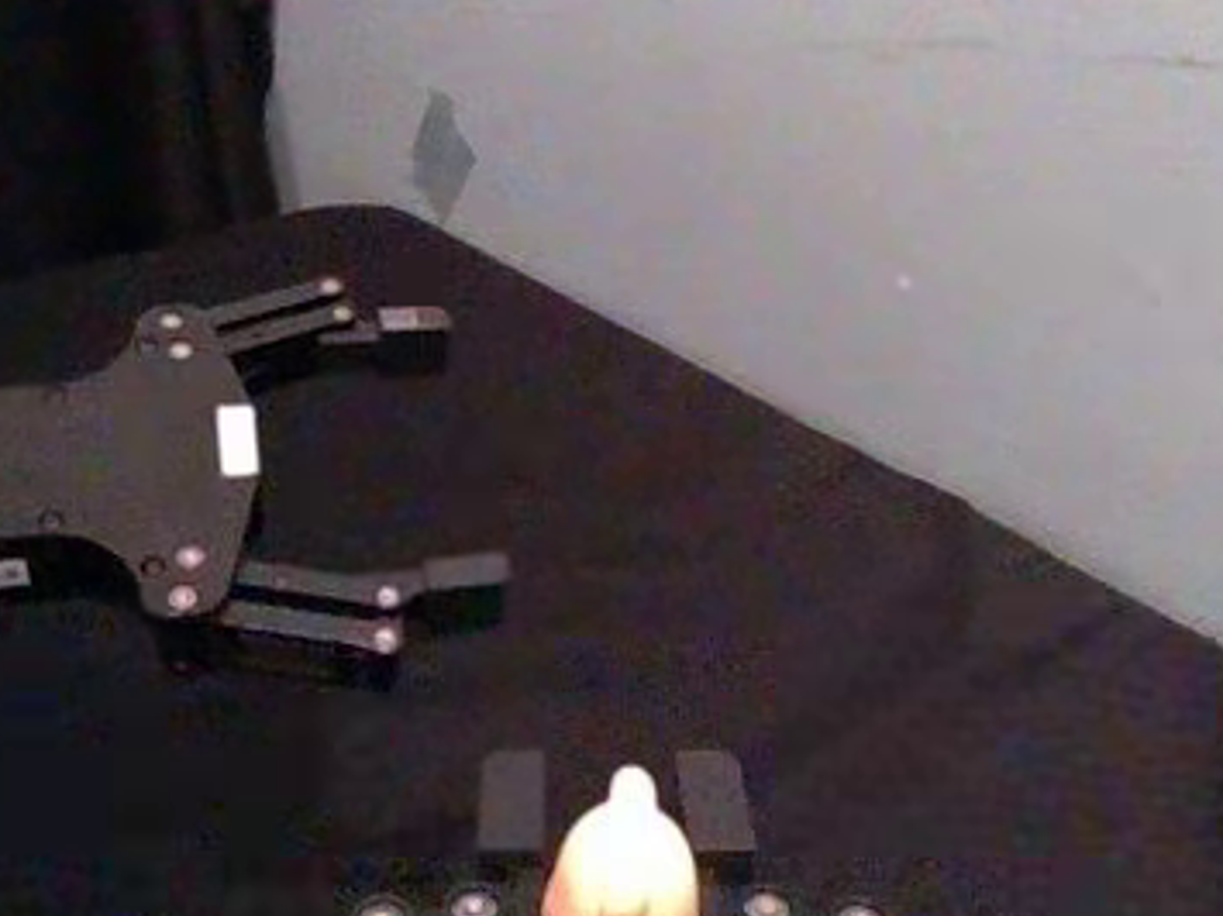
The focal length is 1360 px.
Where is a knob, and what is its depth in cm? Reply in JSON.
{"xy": [625, 883], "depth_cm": 12.9}
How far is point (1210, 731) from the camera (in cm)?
39.1
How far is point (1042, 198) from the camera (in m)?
0.444
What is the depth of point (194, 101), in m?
0.894
